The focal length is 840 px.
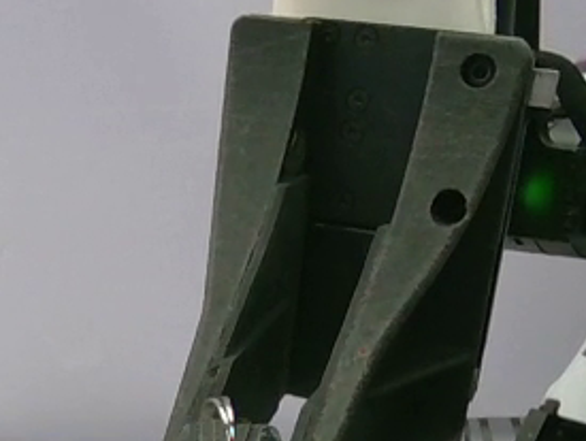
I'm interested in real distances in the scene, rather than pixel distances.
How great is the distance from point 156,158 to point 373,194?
0.562m

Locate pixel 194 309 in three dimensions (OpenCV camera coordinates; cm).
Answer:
(-9.3, 8.4, 78.3)

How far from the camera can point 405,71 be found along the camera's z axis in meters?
0.210

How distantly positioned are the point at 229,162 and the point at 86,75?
0.576 metres

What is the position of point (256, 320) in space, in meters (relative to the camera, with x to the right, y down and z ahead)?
(-0.009, 0.024, 0.195)

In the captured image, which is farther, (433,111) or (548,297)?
(548,297)

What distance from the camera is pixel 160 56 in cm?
73.4

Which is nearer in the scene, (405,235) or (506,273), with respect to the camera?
(405,235)

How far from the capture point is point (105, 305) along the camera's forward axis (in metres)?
0.794

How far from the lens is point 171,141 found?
0.752 metres

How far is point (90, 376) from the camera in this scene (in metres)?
0.810

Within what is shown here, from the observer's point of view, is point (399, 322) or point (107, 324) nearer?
point (399, 322)

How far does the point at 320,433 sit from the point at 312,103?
0.090 meters

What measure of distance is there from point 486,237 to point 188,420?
0.264 ft

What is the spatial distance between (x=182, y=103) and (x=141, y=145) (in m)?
0.054

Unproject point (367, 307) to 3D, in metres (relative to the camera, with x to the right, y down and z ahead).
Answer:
(0.016, 0.019, 0.177)

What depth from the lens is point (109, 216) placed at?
775 mm

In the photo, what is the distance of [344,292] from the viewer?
21.9cm

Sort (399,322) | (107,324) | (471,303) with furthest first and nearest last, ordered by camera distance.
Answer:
1. (107,324)
2. (471,303)
3. (399,322)

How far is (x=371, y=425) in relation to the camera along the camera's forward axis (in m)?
0.174

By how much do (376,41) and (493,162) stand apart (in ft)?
0.147

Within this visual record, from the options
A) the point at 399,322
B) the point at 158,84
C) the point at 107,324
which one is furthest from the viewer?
the point at 107,324

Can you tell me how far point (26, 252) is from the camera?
791 millimetres
